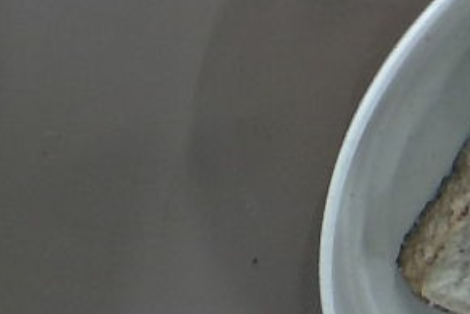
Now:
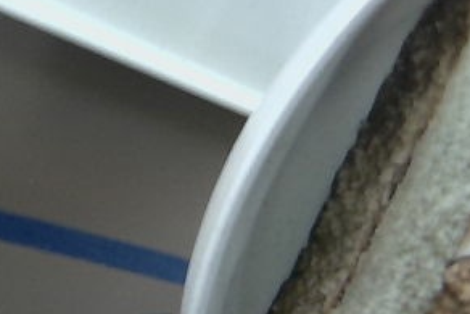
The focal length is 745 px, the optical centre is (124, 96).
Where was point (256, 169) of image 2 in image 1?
moved
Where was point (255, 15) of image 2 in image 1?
out of view
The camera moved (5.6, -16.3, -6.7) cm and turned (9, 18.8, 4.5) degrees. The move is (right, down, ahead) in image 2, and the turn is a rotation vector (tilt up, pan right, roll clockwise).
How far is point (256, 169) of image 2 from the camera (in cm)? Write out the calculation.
Same point in image 1: it moved, so can't triangulate
Estimated depth ≈ 14.3 cm
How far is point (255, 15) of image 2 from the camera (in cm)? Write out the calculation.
Same point in image 1: out of view, so can't triangulate
Estimated depth ≈ 27.1 cm
